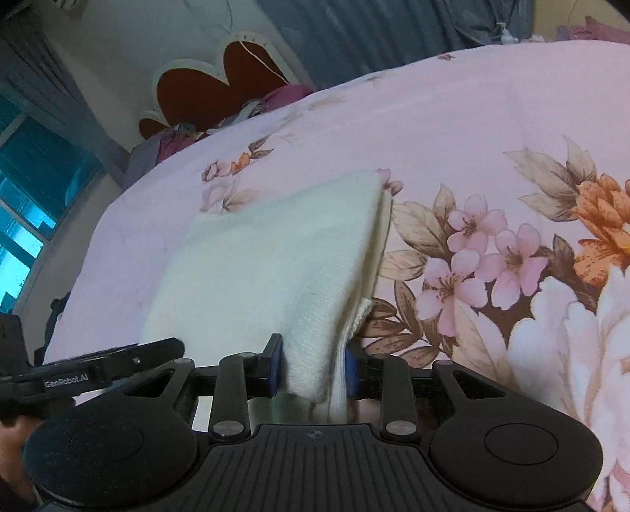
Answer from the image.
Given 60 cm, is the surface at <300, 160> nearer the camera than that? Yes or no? yes
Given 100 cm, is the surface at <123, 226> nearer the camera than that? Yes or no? yes
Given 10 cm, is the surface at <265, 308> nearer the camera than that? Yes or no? no
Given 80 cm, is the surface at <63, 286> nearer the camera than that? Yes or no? no
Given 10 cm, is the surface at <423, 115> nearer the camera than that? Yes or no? no
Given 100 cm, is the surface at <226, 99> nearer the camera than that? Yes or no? no
